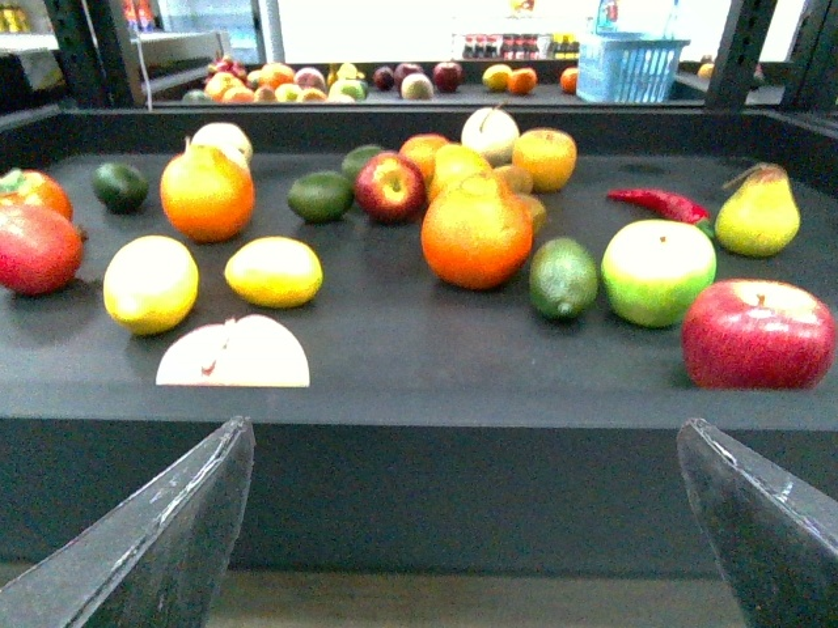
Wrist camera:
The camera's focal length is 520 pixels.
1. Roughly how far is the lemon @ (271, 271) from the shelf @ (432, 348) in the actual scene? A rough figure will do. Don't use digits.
one hundred forty-seven millimetres
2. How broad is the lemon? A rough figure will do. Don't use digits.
eighty-two millimetres
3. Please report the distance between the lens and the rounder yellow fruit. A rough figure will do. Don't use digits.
three hundred ninety millimetres
